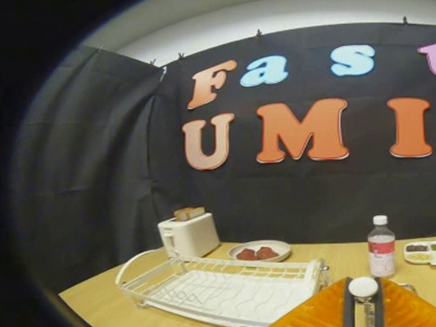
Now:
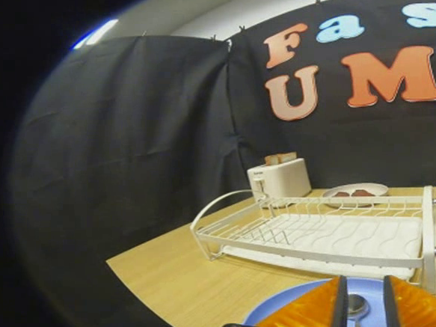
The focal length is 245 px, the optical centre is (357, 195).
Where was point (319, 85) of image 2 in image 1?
[232, 136]
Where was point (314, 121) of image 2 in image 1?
[224, 173]
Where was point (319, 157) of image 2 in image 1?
[227, 211]
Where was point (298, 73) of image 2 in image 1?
[214, 120]
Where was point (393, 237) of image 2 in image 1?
[287, 301]
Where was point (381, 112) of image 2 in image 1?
[286, 169]
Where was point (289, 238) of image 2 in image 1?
[200, 298]
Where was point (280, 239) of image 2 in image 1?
[192, 299]
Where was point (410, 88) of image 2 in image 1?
[316, 146]
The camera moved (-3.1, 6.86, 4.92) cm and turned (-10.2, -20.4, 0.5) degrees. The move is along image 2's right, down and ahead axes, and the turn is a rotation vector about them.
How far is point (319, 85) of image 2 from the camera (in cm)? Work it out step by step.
In image 1: (232, 136)
Lens distortion: too large to triangulate
Depth ≈ 81.3 cm
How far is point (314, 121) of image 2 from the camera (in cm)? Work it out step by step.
In image 1: (224, 173)
Lens distortion: too large to triangulate
Depth ≈ 86.4 cm
